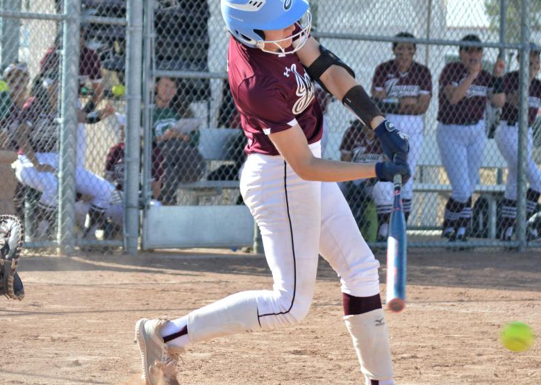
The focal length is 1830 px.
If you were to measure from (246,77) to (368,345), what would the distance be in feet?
4.02

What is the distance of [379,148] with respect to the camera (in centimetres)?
1824

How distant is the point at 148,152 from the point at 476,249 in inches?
159

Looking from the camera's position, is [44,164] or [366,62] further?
[366,62]

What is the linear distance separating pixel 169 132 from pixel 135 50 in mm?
1179

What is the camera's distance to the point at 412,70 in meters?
17.7

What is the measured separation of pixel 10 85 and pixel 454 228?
512 centimetres

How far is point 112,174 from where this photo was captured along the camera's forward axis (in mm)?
17544

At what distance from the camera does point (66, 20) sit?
15769mm

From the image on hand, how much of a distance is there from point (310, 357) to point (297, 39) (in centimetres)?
265

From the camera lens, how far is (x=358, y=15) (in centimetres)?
2048

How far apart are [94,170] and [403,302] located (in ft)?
49.5

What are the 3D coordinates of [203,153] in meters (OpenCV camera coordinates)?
(-0.65, -0.38, 17.87)

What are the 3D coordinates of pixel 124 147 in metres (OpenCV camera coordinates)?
(-1.36, -0.42, 17.01)

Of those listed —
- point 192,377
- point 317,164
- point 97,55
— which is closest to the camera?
point 317,164

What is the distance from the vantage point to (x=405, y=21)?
2140 centimetres

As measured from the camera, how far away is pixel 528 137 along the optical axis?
740 inches

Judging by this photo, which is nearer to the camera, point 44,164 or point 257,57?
point 257,57

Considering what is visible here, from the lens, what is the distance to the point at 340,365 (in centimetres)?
912

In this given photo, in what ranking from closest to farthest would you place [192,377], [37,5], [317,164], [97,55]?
[317,164]
[192,377]
[97,55]
[37,5]

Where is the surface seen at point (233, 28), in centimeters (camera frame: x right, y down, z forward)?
(-14, -63, 699)

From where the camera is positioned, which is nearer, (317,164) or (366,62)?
(317,164)

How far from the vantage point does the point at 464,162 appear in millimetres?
18611
